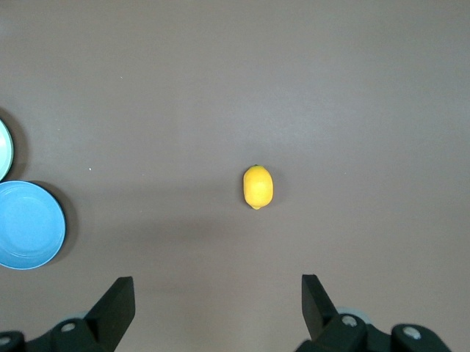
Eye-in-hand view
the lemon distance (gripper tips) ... 16in
